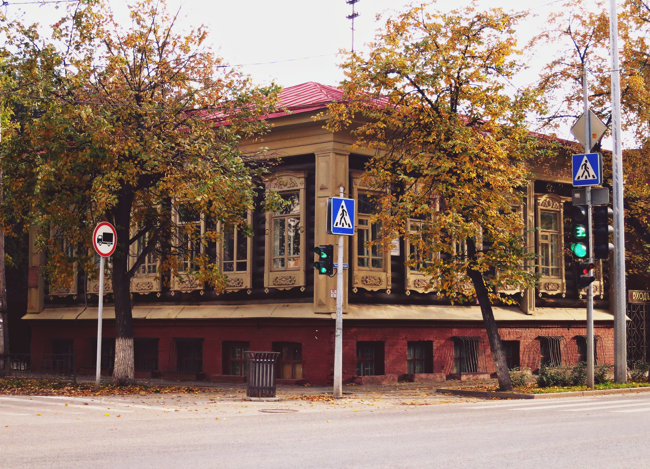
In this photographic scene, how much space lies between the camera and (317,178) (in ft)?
76.7

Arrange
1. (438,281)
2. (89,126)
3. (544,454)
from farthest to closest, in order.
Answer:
1. (438,281)
2. (89,126)
3. (544,454)

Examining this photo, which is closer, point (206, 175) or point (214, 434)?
point (214, 434)

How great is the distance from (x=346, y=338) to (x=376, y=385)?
5.02 feet

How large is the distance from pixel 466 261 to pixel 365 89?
4.87 m

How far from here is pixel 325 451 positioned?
977 cm

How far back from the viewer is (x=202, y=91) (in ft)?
68.7

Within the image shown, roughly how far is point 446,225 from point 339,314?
10.2ft

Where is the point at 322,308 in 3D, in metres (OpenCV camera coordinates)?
(-0.07, 1.97, 22.67)

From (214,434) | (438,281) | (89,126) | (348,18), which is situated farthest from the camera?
(348,18)

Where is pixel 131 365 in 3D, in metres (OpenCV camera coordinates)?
(-4.86, 3.28, 21.46)

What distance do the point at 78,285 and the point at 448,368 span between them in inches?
523

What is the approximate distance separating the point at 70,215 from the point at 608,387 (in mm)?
13742

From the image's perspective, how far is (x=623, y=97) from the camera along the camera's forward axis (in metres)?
24.0

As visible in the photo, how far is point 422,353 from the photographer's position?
25449mm

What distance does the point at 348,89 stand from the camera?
20.5 meters

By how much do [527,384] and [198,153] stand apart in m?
10.8

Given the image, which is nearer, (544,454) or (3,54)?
(544,454)

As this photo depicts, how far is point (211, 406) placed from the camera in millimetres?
16714

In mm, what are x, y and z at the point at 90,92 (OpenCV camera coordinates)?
(-5523, -3357, 20095)

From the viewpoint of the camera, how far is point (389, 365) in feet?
78.9

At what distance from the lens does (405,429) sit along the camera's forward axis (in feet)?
40.5

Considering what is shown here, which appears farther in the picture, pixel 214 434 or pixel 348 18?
pixel 348 18
